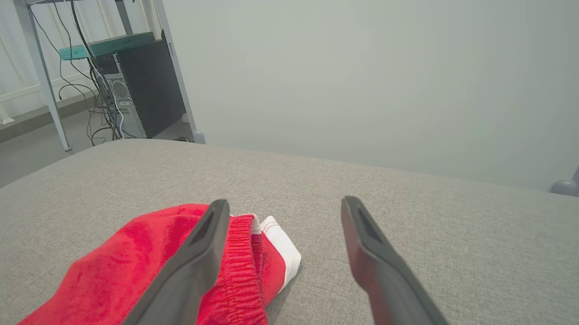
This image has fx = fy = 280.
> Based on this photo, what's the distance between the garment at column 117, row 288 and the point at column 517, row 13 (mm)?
The distance is about 641 millimeters.
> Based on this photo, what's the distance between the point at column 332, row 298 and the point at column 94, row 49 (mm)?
The distance is about 1340 millimeters.
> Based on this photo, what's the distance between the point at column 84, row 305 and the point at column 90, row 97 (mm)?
The distance is about 2274 millimeters.
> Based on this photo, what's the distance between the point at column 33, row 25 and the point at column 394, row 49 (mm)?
The distance is about 1468 millimeters.
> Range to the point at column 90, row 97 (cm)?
I'd say 191.5 centimeters.
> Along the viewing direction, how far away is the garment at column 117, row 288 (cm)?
Estimated at 12.4 centimeters.
